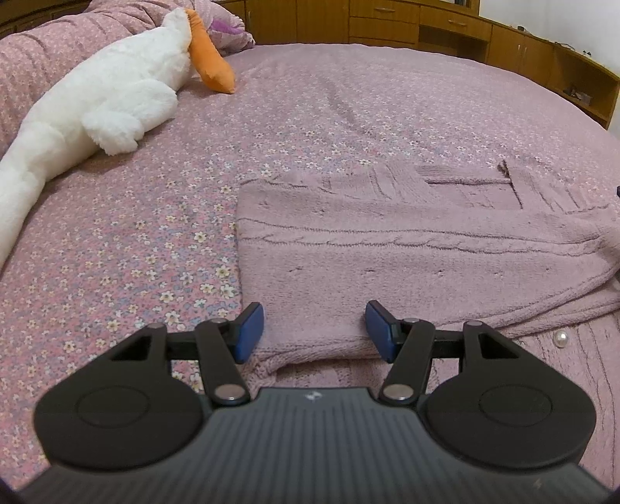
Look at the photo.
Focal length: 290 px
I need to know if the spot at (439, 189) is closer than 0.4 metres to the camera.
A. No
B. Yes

B. Yes

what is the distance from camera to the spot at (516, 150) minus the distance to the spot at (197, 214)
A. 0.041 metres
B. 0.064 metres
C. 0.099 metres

C. 0.099 metres

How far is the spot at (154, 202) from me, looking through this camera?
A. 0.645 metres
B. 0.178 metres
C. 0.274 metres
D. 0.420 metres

C. 0.274 metres

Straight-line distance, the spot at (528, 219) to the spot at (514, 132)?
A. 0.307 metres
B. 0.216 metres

A. 0.307 metres

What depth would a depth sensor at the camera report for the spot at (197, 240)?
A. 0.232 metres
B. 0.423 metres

A. 0.232 metres

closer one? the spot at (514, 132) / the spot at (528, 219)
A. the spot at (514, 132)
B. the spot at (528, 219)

B. the spot at (528, 219)

